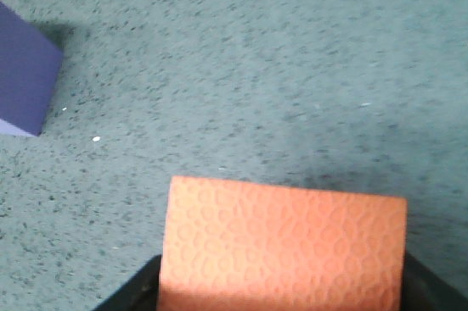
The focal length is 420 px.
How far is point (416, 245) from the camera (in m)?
0.208
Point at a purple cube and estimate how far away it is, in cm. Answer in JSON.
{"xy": [24, 67], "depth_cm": 23.9}
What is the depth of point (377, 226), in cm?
10.0
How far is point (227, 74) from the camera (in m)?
0.252
